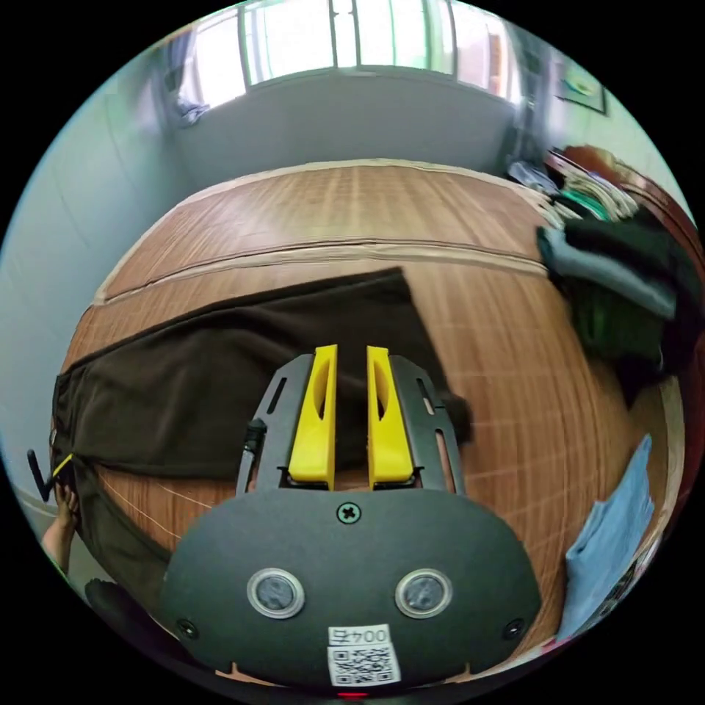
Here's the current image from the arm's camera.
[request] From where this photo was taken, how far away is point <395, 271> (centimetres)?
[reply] 27.5 cm.
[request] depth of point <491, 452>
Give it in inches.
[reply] Roughly 7.0 in.
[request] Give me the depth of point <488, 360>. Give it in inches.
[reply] I'd say 8.9 in.
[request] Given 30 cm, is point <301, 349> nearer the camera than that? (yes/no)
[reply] Yes
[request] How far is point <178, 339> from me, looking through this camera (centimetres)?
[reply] About 25.9 cm from the camera.
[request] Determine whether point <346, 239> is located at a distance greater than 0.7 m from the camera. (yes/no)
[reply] No
